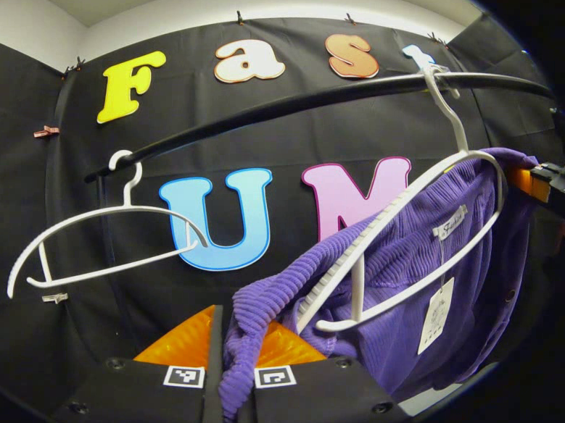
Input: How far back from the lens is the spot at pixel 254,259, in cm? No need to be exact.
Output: 57 cm
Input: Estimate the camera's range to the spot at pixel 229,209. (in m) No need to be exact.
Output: 0.58 m
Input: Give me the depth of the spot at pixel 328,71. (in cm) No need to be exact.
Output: 62 cm
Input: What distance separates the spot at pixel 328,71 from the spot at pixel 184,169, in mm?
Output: 584 mm
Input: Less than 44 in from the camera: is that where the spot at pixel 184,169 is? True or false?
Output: True
